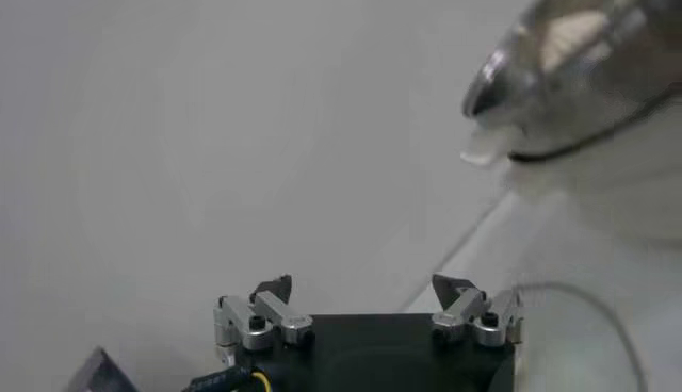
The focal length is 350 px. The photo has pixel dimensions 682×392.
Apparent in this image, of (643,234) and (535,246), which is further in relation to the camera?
(535,246)

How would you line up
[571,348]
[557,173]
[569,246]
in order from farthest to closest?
[569,246] → [571,348] → [557,173]

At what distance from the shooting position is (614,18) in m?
0.226

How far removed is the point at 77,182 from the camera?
2.374 feet

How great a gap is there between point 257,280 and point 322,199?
225 millimetres

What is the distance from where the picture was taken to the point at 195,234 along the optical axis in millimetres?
732

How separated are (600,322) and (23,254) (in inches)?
40.96

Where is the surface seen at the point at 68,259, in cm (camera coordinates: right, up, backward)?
(-59.5, -12.6, -76.0)

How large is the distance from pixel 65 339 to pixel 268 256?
1.726 ft

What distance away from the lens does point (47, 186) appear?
728 mm

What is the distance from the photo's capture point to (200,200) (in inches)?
28.21

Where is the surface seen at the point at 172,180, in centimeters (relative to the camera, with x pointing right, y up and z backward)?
(-34.3, 4.3, -71.1)

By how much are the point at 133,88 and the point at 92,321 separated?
0.526 meters

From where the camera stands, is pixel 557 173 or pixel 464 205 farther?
pixel 464 205

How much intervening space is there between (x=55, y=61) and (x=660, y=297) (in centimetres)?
97.7

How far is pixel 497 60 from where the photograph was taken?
0.456m

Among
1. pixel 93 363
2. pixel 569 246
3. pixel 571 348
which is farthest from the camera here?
pixel 93 363

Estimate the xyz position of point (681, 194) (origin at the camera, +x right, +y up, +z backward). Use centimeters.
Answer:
(27.4, 0.6, -28.1)

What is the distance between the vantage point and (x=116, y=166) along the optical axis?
712 mm

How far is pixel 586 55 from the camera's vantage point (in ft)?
0.794

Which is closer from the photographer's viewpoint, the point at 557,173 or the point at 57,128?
the point at 557,173

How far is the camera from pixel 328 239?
720 millimetres

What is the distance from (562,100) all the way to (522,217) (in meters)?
0.351
